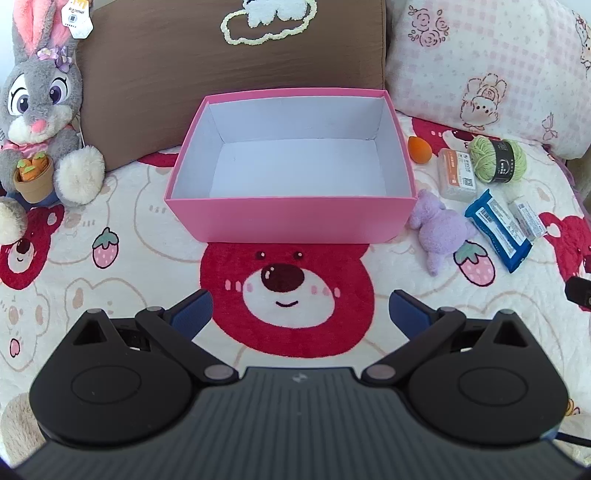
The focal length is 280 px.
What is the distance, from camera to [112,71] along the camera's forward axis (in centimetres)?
37.0

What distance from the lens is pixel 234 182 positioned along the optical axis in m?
0.43

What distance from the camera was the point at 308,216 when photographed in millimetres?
310

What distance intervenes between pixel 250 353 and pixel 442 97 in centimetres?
53.0

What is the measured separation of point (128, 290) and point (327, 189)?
0.34m

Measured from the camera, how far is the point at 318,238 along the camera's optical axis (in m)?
0.35

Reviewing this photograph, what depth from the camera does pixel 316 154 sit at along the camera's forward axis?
0.45 meters

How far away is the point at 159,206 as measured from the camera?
0.42 metres

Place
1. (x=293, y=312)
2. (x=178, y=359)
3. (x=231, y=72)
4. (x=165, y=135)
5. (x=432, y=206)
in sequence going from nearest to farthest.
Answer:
(x=178, y=359), (x=293, y=312), (x=432, y=206), (x=231, y=72), (x=165, y=135)

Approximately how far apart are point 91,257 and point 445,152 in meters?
0.63

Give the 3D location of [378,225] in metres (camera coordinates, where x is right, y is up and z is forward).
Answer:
(0.096, 0.003, 0.321)

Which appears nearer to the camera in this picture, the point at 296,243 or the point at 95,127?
the point at 296,243

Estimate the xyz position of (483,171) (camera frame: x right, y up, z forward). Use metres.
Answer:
(0.315, 0.096, 0.384)

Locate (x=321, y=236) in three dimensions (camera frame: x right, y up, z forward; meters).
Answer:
(0.030, -0.011, 0.352)

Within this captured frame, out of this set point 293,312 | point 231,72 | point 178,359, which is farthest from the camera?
point 231,72

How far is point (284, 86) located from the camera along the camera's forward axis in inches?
16.02

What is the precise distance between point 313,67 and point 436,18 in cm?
23.6

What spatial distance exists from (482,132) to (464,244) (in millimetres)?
289

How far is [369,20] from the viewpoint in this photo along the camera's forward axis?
1.104 ft

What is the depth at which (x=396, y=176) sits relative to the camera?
0.35 metres

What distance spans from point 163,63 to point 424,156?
47.4cm

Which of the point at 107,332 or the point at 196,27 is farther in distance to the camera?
the point at 196,27

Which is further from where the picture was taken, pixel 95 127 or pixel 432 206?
pixel 95 127
